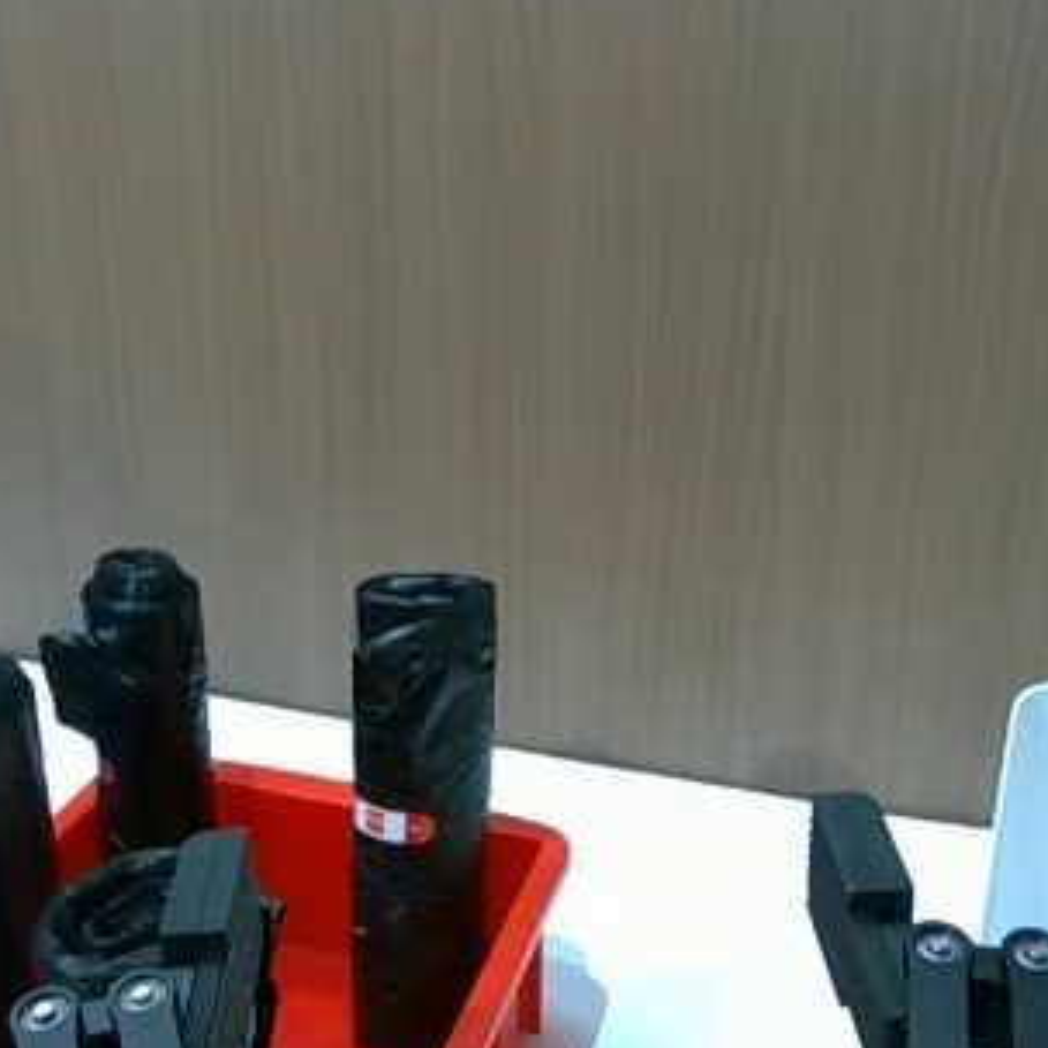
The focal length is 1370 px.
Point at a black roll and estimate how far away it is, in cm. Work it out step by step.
Location: (420, 624)
Edges: (357, 819), (482, 819)
Span in the image = 482 - 357 = 125 px
Physical span ≈ 4.0 cm
Depth = focal length × physical span / span in the image = 1370 × 4.0 / 125 = 43.8 cm
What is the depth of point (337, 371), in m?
0.62
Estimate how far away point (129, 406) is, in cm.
66.5
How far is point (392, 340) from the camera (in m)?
0.61
